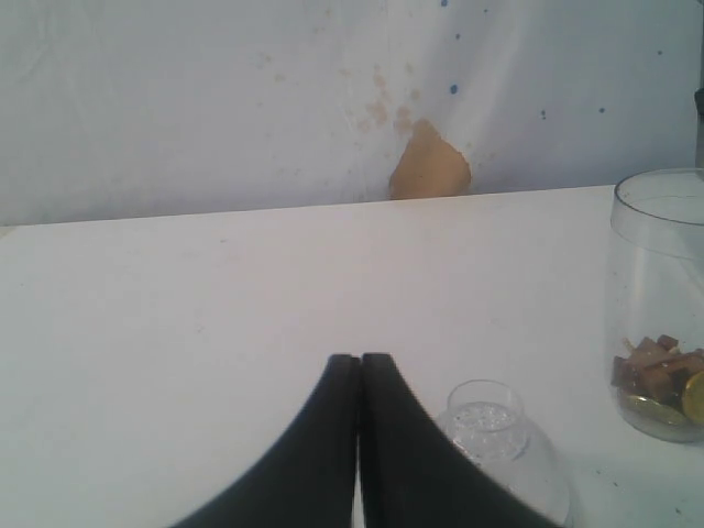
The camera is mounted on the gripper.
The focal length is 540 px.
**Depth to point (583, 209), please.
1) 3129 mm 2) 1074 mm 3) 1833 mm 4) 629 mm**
4)

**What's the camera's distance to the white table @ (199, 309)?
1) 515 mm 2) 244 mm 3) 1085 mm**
1)

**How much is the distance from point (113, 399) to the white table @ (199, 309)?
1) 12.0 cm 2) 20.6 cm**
1)

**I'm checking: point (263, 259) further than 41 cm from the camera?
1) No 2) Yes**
2)

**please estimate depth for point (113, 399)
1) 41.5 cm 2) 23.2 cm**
1)

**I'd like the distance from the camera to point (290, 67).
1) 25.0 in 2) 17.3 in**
1)

